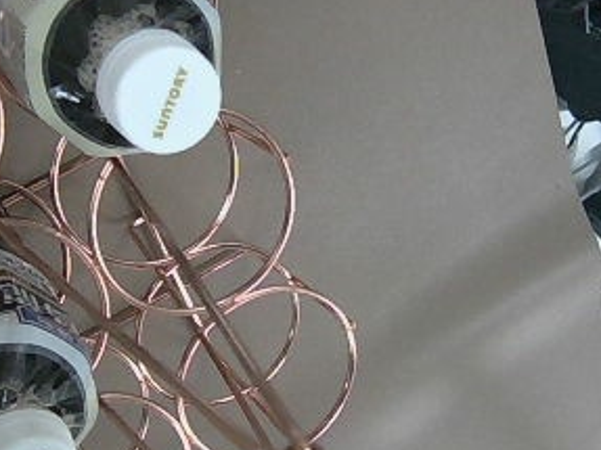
1. What's the distance from my viewpoint to the surface at <7, 283>?
34.8 cm.
2. Which is nearer to us in this shot, the surface at <248, 325> or the surface at <587, 342>?
The surface at <248, 325>.
3. Please determine how far apart the surface at <331, 151> and the surface at <587, 342> are.
24.6 cm.
4. is the surface at <413, 111> further away than 40 cm from cam
Return a boolean.
True
5. Give the 3D distance separating the surface at <7, 283> and the surface at <409, 375>.
30.3 cm.
6. Estimate the distance between the camera and the surface at <331, 151>.
51.0 cm.
7. distance camera the surface at <461, 170>
55.0 cm.
